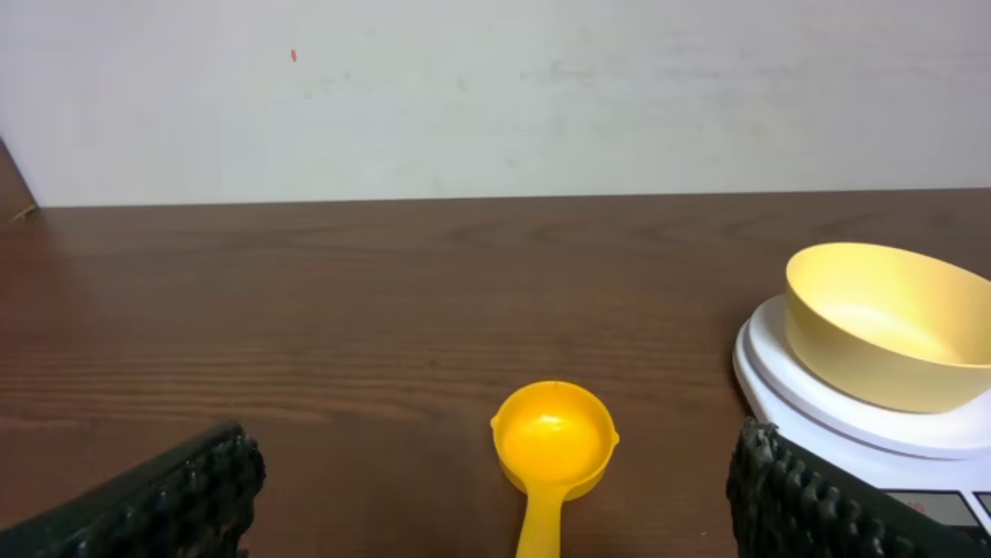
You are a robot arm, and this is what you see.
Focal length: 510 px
1. How far should the hand move laterally to line up with the pale-yellow bowl at (889,309) in millimeters? Just the number. Positive means left.
-256
2. you're the gripper. is the white scale at (917,454) less than 480 millimeters from your fingertips?
Yes.
3. Should the end effector go left or right so it's aligned with the yellow scoop at (555,436)?
right
4. gripper pushed 400 millimeters where it points... still short of the yellow scoop at (555,436)?
No.
